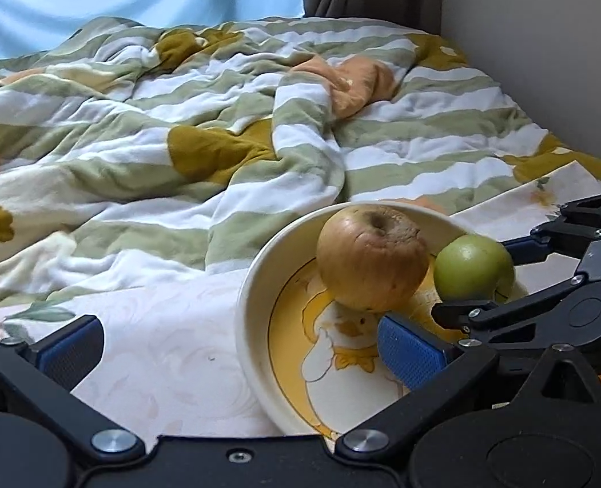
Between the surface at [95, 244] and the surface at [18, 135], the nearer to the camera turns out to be the surface at [95, 244].
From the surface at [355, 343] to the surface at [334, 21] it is 42.0 in.
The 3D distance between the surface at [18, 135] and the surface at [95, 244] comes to 12.1 in.
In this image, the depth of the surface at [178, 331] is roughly 10.5 in.
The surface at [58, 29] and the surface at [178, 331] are 49.9 in apart.
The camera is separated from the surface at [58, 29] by 41.6 in.
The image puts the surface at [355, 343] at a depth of 10.4 in.
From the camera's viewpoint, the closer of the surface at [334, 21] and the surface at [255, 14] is the surface at [334, 21].
